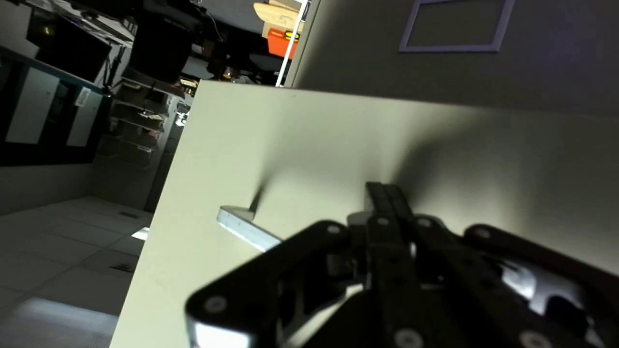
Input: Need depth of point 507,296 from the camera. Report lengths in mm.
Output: around 83 mm
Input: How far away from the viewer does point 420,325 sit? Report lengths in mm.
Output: around 72 mm
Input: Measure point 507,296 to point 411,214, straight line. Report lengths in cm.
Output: around 5.5 cm
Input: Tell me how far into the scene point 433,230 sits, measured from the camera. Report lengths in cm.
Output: around 12.2 cm
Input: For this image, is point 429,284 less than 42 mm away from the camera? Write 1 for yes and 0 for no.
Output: 0
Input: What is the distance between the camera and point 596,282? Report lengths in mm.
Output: around 96 mm
